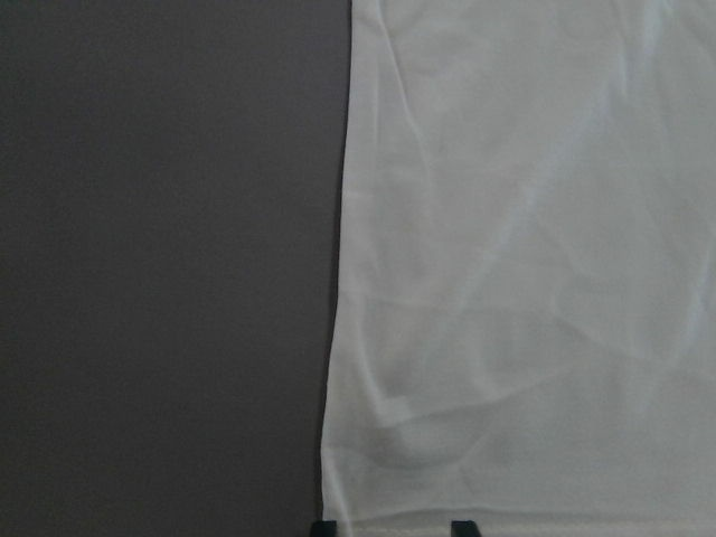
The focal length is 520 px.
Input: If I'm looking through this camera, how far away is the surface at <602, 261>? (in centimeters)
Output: 18.3cm.
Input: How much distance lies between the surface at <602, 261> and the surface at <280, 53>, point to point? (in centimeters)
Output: 13.1cm.
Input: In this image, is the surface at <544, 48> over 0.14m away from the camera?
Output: Yes.
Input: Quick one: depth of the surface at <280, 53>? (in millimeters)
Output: 170mm.
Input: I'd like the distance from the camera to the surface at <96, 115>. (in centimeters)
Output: 16.2cm.
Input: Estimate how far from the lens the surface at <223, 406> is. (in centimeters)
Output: 16.0cm.
